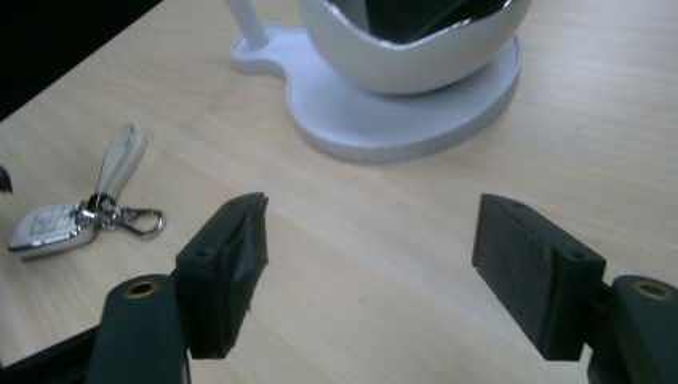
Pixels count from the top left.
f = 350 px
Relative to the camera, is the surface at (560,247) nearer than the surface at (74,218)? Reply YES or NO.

YES

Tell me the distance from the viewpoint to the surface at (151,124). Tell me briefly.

Depth: 12.7 in.

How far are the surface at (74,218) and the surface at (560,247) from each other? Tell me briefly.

11.8 in

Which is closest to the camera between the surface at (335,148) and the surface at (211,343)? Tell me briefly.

That would be the surface at (211,343).

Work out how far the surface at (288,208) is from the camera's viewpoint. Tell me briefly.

Roughly 8.8 in.

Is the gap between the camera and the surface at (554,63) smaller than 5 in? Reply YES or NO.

NO

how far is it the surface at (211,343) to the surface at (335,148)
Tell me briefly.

They're about 6.9 in apart.

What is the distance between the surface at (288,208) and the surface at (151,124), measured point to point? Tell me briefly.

Around 7.5 in, point to point.

